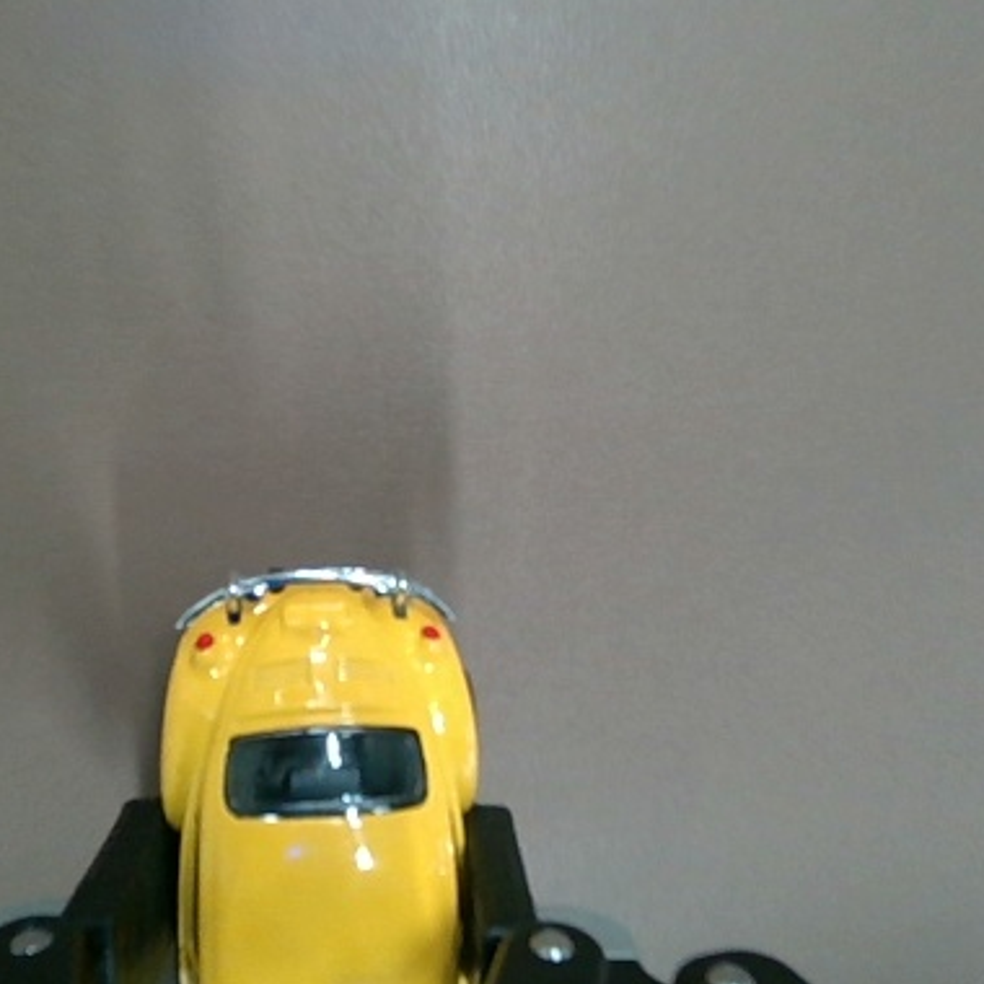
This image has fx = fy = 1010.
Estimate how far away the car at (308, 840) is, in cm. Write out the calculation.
Real size ≈ 3.9 cm
Edges: (182, 840), (462, 840)
Apparent size = 462 - 182 = 280 px
Depth = focal length · real size / apparent size = 1010 · 3.9 / 280 = 14.1 cm
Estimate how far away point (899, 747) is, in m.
0.202
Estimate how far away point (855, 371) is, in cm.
19.3
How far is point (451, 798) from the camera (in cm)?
14.5
